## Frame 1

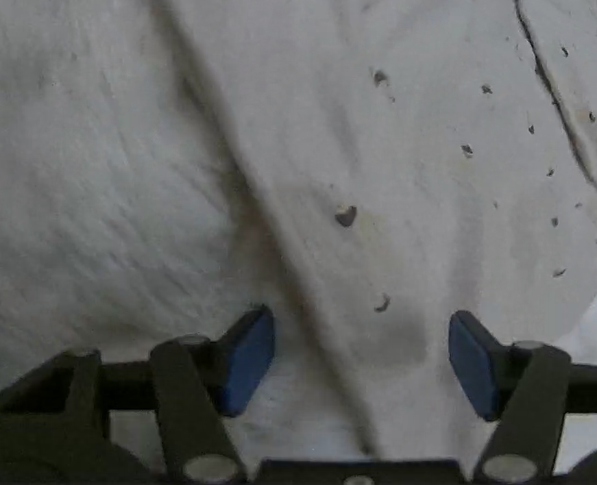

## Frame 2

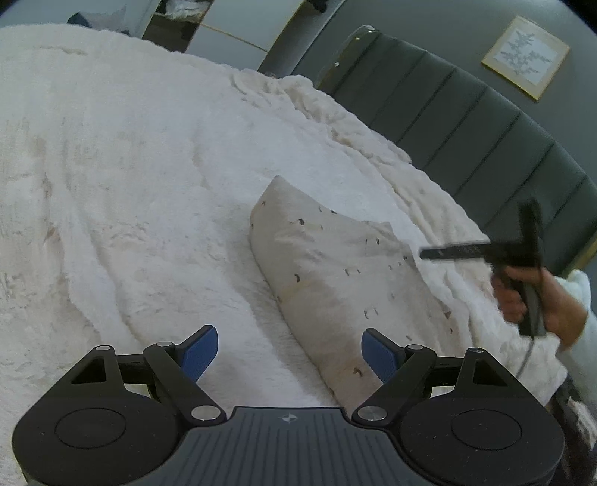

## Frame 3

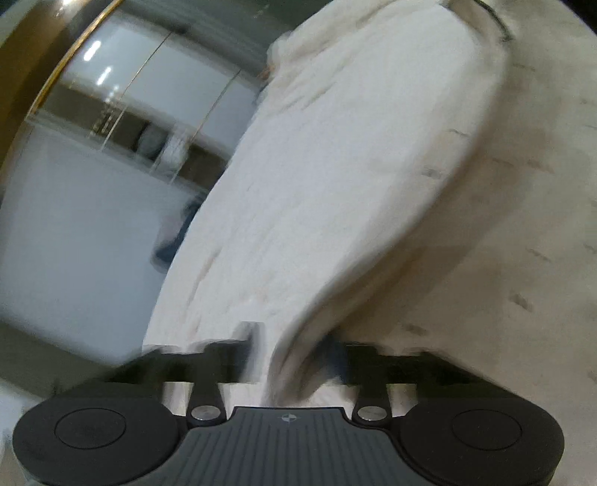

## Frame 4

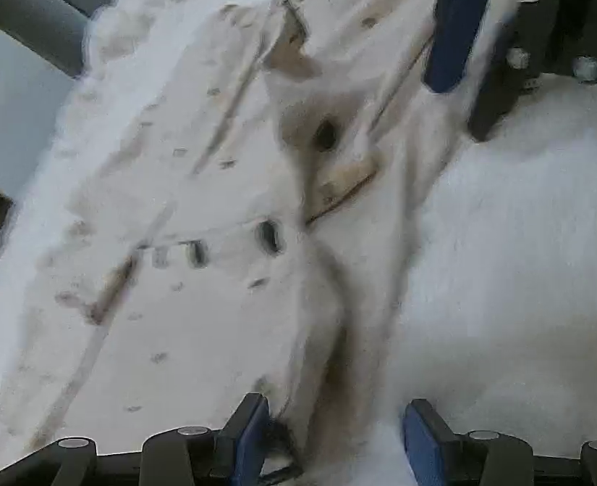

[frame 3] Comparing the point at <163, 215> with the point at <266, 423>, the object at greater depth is the point at <163, 215>.
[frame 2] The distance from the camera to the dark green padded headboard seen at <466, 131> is 947mm.
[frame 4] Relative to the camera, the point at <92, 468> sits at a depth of 88mm.
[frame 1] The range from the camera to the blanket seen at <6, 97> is 120mm.
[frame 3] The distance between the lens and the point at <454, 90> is 272mm.
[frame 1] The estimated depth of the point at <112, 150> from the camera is 137mm.
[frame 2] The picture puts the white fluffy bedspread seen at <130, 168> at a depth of 248mm.
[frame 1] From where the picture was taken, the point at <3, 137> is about 118mm away.
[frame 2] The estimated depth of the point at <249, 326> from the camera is 203mm.
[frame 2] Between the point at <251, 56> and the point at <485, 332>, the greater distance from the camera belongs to the point at <251, 56>.
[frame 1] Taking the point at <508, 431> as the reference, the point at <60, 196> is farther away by 61mm.
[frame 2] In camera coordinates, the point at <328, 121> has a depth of 1034mm.
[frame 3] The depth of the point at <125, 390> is 59mm.
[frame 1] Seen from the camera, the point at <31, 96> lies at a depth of 125mm.
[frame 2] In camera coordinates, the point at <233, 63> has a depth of 1566mm.
